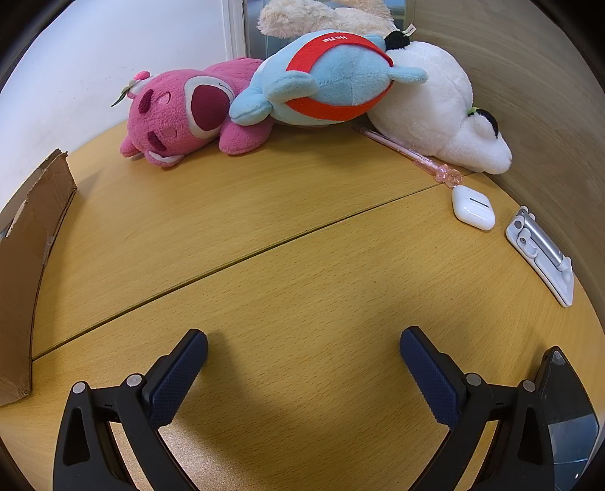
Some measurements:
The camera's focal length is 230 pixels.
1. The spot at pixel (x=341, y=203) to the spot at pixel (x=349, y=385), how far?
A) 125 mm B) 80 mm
A) 125 mm
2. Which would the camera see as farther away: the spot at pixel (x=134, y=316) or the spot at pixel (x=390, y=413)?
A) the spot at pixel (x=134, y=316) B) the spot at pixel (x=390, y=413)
A) the spot at pixel (x=134, y=316)
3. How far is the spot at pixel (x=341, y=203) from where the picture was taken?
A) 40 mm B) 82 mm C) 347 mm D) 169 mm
D) 169 mm
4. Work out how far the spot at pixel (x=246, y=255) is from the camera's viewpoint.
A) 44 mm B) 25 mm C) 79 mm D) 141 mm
D) 141 mm
